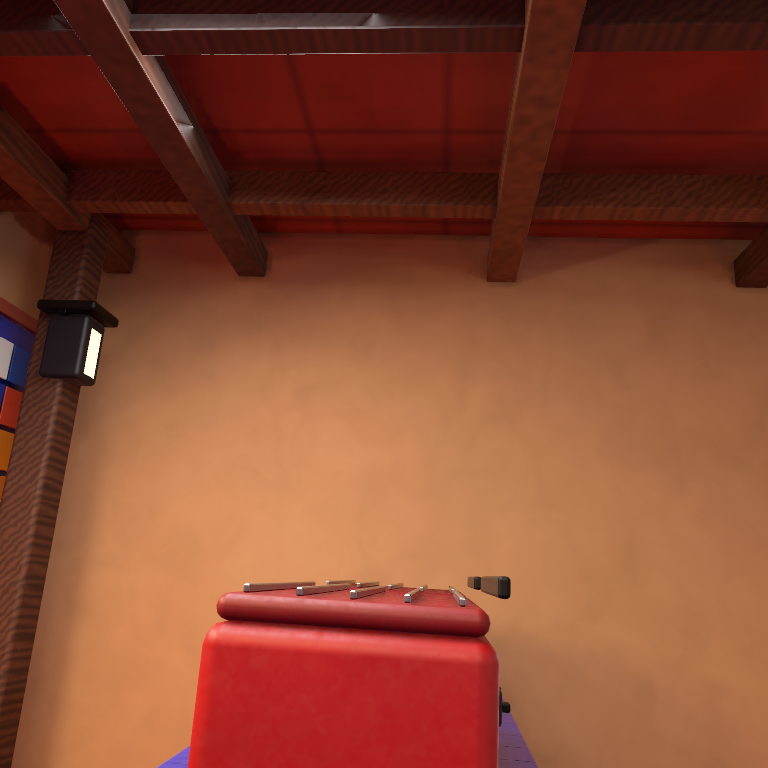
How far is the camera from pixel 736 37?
2.357 metres

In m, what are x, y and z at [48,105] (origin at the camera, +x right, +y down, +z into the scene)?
(-1.653, -1.372, 3.388)

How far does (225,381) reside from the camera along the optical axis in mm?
4275

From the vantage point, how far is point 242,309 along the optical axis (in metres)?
4.398

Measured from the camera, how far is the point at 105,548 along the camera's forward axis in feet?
13.297

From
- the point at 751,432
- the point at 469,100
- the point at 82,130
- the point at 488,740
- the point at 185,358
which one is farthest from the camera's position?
the point at 185,358

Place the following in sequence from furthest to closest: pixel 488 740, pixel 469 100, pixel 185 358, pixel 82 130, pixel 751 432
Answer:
pixel 185 358, pixel 751 432, pixel 82 130, pixel 469 100, pixel 488 740

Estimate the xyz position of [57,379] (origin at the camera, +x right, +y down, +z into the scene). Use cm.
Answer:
(-177.1, -2.4, 372.9)

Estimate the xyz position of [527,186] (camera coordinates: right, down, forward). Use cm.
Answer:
(67.8, -93.3, 324.9)

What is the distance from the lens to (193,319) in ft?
14.456

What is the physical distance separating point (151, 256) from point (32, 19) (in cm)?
208.5

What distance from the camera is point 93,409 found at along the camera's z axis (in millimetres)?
4294

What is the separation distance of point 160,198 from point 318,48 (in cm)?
152.5

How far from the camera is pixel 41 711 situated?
12.581 feet

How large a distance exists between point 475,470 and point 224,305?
1900mm

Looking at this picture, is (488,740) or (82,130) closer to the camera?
(488,740)

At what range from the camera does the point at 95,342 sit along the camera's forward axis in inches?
151.52

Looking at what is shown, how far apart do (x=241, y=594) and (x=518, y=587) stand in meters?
2.620

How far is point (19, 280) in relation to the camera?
4.063m

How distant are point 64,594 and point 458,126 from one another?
11.129ft

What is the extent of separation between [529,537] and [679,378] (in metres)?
1.299

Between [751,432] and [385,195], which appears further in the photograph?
[751,432]

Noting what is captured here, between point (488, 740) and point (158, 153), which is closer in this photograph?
point (488, 740)
